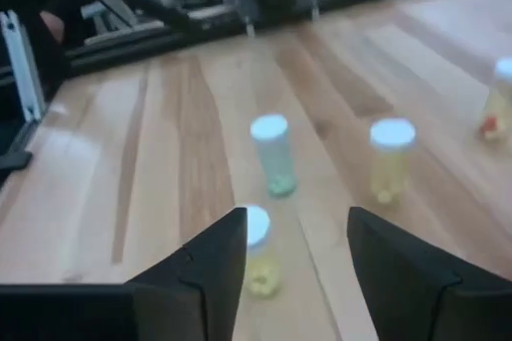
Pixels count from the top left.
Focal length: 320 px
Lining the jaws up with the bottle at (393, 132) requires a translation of 0.066 metres to the right and 0.005 metres up.
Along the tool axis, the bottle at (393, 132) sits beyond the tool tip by 0.094 metres.
